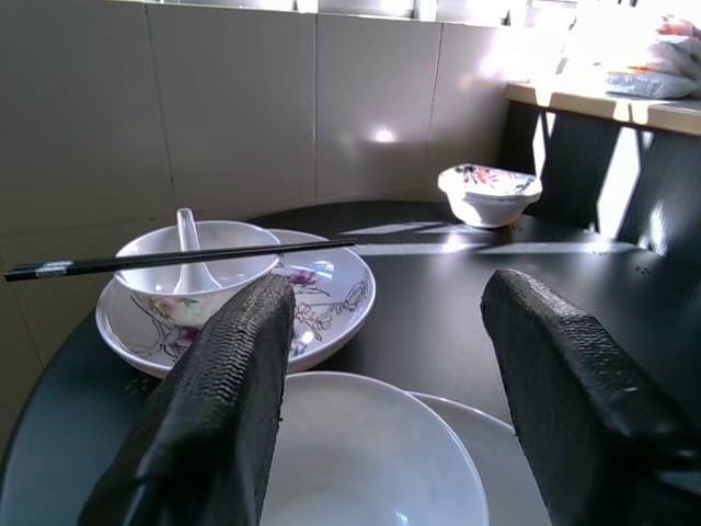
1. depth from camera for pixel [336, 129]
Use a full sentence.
The z-distance from the camera to pixel [336, 129] is 62.2 centimetres.
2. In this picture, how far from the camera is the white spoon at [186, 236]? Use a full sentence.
Measured from the camera, the white spoon at [186, 236] is 39.6 centimetres away.
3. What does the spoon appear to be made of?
White ceramic or porcelain
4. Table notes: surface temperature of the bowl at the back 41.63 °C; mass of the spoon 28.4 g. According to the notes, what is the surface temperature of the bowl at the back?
The surface temperature of the bowl at the back is 41.63 °C.
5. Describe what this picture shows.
A gripper's two black fingers reach over white and floral-patterned dishes, with a spoon and a dark chopstick-like stick resting on one of the bowls.
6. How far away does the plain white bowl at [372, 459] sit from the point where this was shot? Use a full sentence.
The distance between the lens and the plain white bowl at [372, 459] is 23.2 centimetres.
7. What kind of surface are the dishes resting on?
They are on a dark, smooth tabletop with a rounded edge.
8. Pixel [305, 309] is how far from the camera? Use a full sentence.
The image puts pixel [305, 309] at a depth of 37.9 centimetres.
